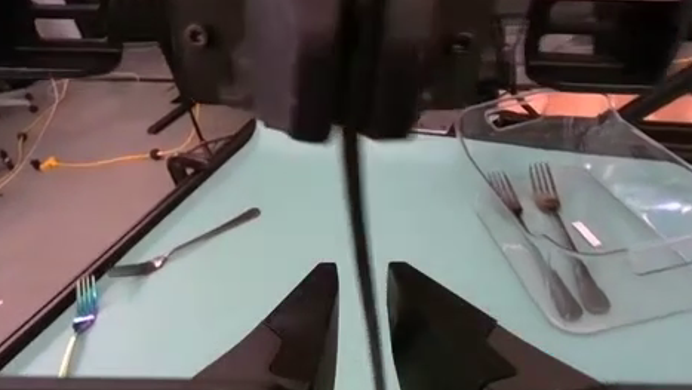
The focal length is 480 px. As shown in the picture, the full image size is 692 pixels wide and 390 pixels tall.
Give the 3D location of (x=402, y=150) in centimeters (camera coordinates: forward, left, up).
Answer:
(69.5, -7.9, 6.4)

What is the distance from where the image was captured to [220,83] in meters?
0.107

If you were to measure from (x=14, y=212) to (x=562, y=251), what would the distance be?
278.3cm

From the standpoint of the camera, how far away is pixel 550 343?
414 mm

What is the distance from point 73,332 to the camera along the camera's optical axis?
1.677 ft

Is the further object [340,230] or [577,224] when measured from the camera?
[340,230]

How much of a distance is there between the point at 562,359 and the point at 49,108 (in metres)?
4.117

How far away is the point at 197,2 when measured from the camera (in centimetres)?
9.9

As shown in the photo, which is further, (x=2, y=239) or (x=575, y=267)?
(x=2, y=239)

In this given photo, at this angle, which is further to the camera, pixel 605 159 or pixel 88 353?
pixel 605 159

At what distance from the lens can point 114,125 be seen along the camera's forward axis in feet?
10.295

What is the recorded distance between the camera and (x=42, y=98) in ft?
12.396

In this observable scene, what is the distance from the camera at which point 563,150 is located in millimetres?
602

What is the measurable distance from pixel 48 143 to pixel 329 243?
128.23 inches

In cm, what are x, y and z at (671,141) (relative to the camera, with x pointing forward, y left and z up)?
(59.0, -38.6, 6.3)

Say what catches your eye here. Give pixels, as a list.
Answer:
- clear tray (639, 208)

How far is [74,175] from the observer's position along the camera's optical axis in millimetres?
2660

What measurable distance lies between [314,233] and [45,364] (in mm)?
325
